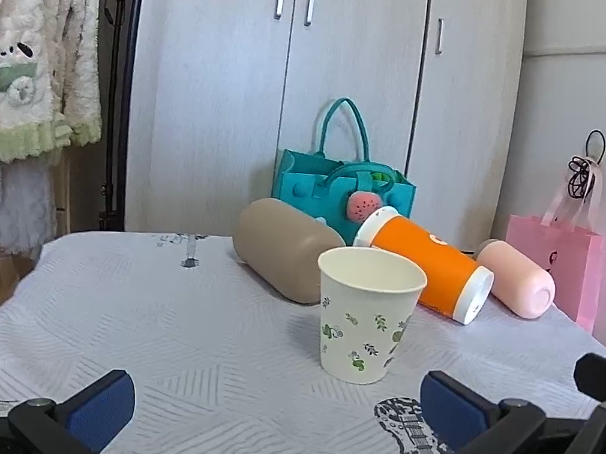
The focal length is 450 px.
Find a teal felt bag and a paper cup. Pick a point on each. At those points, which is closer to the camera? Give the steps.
Teal felt bag: at (318, 185), depth ≈ 87.8 cm
Paper cup: at (372, 291), depth ≈ 26.8 cm
Depths: 26.8 < 87.8
Closer: paper cup
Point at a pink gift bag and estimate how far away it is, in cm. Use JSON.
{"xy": [568, 250], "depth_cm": 85.5}
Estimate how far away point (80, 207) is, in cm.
119.8
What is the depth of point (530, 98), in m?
1.086
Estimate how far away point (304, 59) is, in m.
0.961
